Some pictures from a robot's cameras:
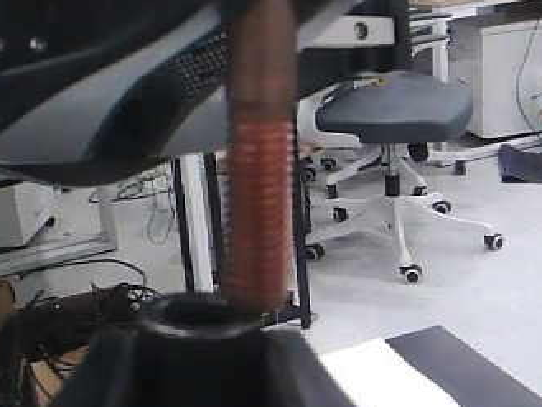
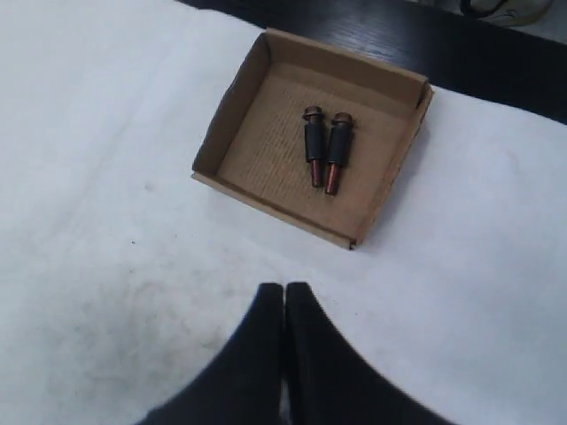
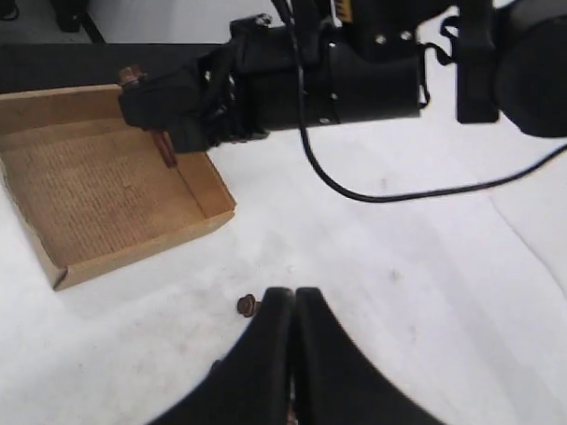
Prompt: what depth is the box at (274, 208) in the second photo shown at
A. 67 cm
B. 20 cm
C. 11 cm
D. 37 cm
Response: D

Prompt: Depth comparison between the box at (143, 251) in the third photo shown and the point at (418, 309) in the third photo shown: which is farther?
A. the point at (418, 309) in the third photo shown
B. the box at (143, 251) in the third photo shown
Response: A

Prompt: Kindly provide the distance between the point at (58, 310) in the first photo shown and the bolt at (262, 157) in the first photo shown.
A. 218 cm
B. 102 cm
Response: A

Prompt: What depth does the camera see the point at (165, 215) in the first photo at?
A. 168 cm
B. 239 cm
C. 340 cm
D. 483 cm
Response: C

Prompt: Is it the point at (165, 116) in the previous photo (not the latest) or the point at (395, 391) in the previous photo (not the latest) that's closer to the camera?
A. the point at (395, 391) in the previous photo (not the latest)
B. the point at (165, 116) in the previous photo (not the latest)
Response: A

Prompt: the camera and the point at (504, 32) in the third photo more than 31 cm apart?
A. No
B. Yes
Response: A

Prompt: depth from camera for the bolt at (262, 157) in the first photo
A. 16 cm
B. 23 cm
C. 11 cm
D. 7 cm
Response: C

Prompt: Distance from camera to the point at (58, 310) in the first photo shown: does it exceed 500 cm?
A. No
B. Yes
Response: A

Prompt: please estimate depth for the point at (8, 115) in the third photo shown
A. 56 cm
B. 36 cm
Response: B

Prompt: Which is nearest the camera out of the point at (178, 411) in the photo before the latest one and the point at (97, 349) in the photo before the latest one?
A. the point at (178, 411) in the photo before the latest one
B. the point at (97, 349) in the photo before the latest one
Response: A

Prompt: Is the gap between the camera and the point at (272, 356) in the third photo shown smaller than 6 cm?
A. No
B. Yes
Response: A

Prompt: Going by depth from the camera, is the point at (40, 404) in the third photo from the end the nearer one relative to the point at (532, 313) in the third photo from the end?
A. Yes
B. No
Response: A

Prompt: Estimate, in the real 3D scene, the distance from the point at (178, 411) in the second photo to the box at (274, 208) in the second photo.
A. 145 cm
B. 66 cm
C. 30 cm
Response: C

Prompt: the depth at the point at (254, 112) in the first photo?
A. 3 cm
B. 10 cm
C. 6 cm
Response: B

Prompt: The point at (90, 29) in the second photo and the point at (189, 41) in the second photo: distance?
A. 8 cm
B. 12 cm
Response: B

